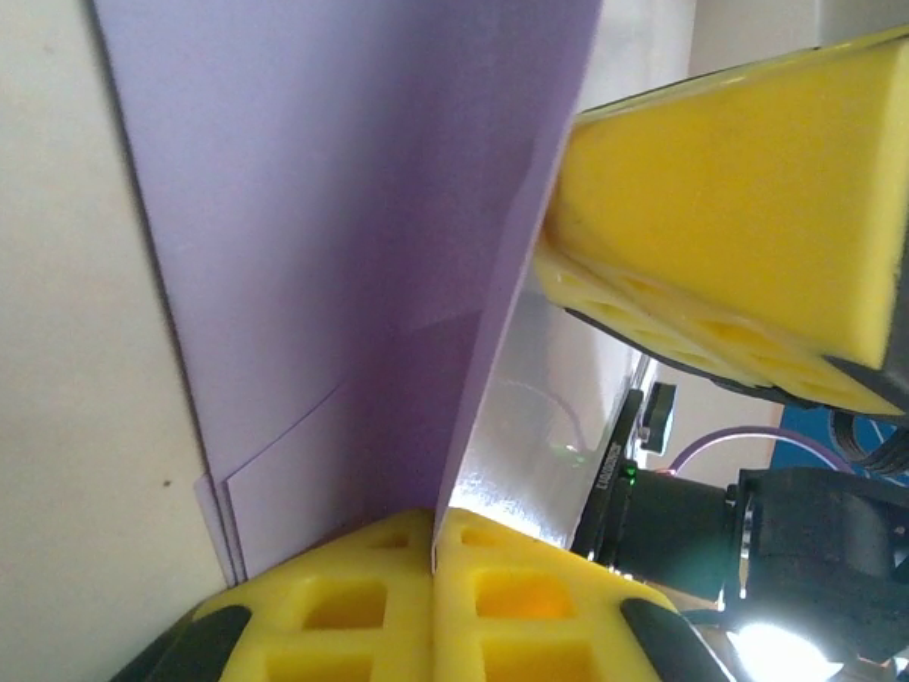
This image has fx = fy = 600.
In the image from the wrist camera, what shift lines the gripper up on the paper near x=349, y=228, in inches? Count right and down as positive.
[-0.4, -1.9]
